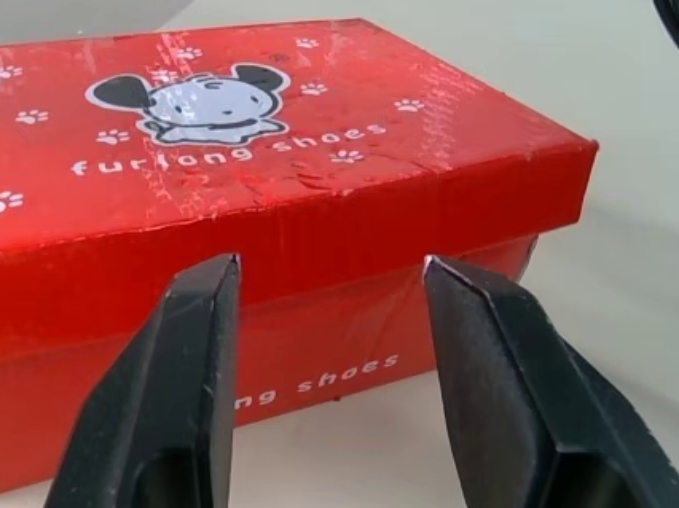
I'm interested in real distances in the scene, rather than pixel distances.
distance pixel (215, 223) and pixel (35, 174)
Roughly is fine. Answer in a sentence. -> I get 2in.
Along the viewing direction, how far away is pixel (215, 223)? Roughly is fine. Tell me briefly. -> Roughly 6in from the viewpoint.
Give me the range from the camera to pixel (274, 46). Roughly is fine. Tell me briefly. -> Estimated at 10in.
Quick one: depth of pixel (585, 365)? Roughly is fine. Answer in a sentence. -> The camera is 3in from pixel (585, 365).
closest to cam between pixel (2, 277) and pixel (220, 180)? Answer in a sentence. -> Pixel (2, 277) is nearer the lens.
Tell which is farther away: pixel (35, 174) or pixel (306, 29). Tell me briefly. -> Looks like pixel (306, 29).
Any idea how far pixel (220, 180) is from pixel (274, 46)? Roughly is fine. Tell me briefly. -> Looks like 4in.
Distance of pixel (2, 277) relative to pixel (306, 29)? Roughly is fine. Tell me briefly. -> Approximately 7in.
